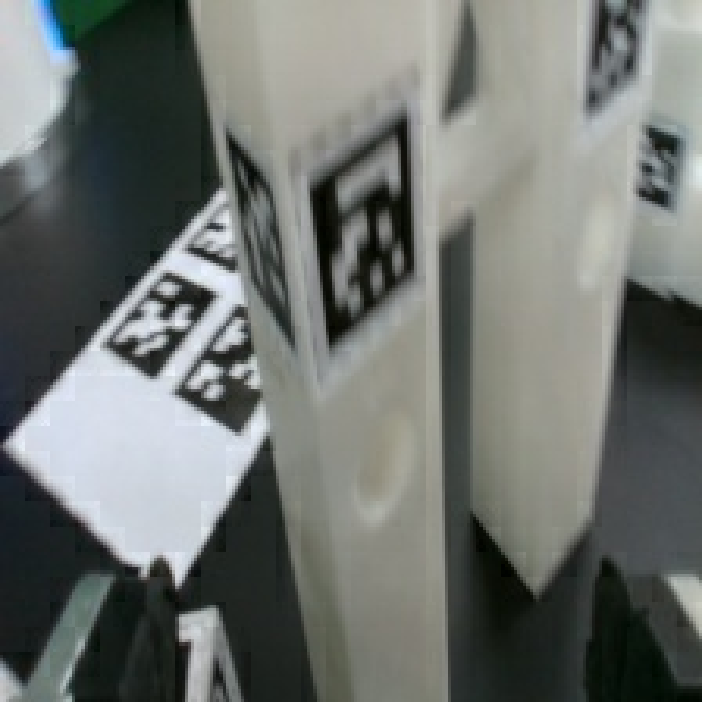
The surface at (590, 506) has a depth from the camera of 18 cm.
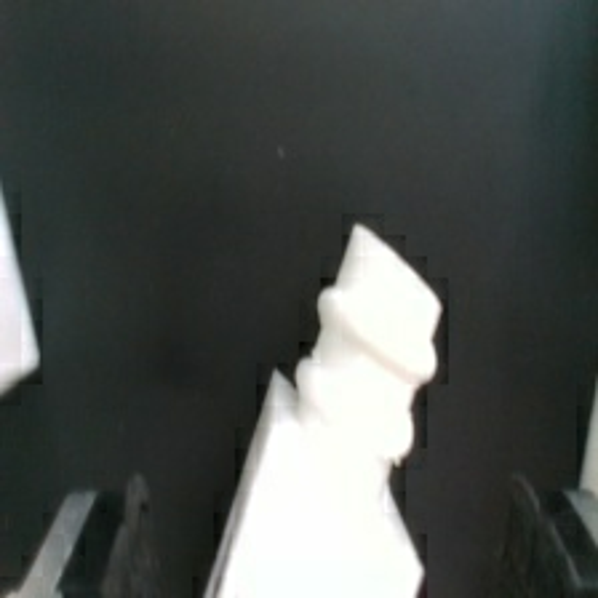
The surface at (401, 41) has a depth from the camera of 10 cm.
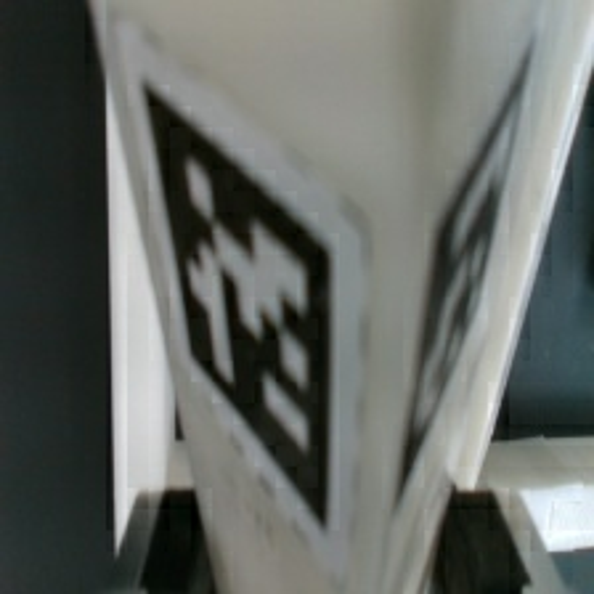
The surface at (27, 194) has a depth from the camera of 19 cm.
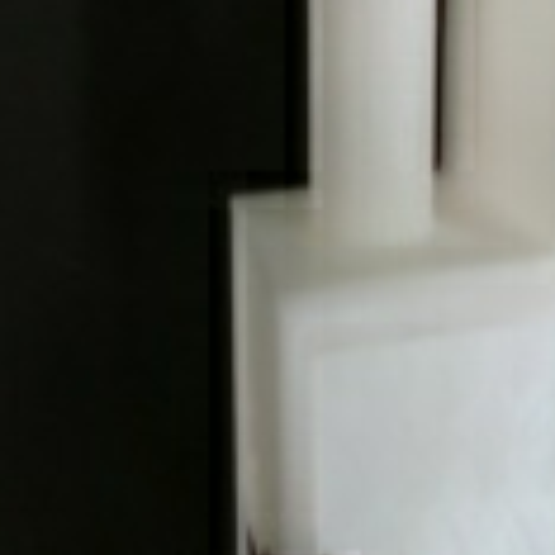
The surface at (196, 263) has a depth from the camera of 13 cm.
